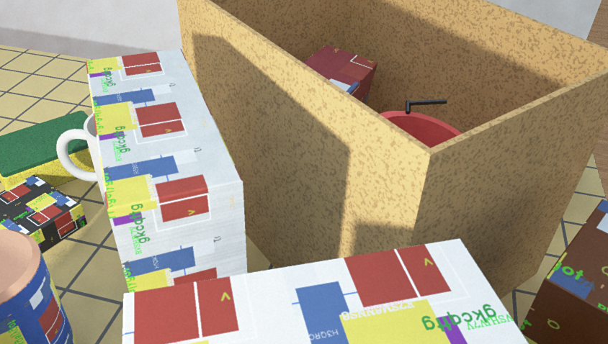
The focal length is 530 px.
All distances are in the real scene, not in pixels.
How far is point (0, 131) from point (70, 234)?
227 millimetres

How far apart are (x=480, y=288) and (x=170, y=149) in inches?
6.61

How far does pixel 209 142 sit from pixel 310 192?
11.8 cm

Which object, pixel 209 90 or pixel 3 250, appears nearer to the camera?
pixel 3 250

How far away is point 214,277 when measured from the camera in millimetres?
295

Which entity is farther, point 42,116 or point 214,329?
point 42,116

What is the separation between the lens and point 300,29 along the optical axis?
558 mm

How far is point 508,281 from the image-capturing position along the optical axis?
18.00 inches

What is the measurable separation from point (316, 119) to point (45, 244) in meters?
0.31

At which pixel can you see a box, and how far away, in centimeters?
(166, 173), 26.3 centimeters

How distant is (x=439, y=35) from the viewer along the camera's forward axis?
488 millimetres

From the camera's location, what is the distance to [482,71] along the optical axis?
463mm

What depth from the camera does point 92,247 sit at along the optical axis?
503 millimetres

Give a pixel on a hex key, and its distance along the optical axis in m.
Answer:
[423,102], 0.441 m

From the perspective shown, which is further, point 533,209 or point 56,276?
point 56,276

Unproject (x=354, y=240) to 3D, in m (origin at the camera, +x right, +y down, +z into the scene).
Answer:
(0.034, 0.046, 0.355)

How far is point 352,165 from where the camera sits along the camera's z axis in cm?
32.6

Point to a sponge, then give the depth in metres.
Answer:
(41, 152), 0.553 metres

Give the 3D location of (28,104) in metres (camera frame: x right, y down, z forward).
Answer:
(-0.364, -0.089, 0.698)

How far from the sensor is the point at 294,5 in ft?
1.76
